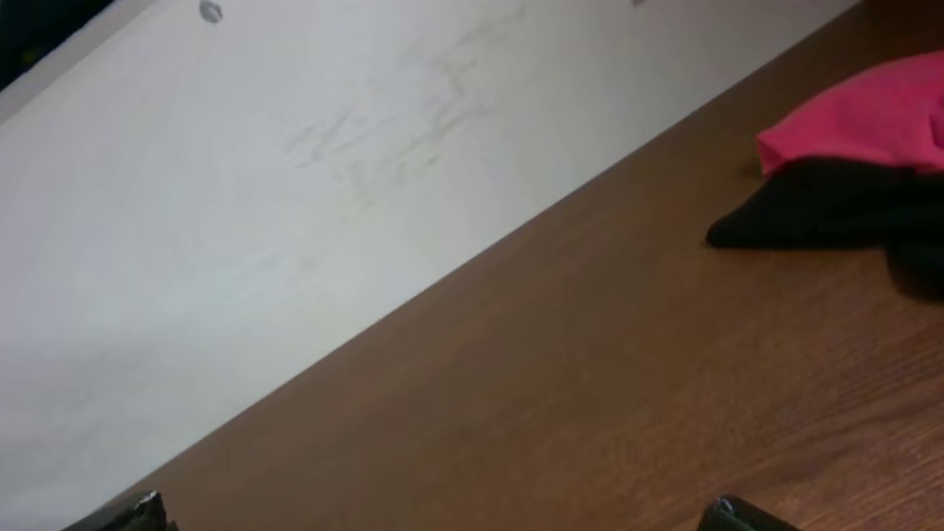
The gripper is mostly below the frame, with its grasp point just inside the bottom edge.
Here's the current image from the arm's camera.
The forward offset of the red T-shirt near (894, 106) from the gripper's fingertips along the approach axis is 0.307 metres.
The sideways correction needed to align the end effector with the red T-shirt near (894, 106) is 0.288 metres right.
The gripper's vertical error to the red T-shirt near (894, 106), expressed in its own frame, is 0.043 metres up.
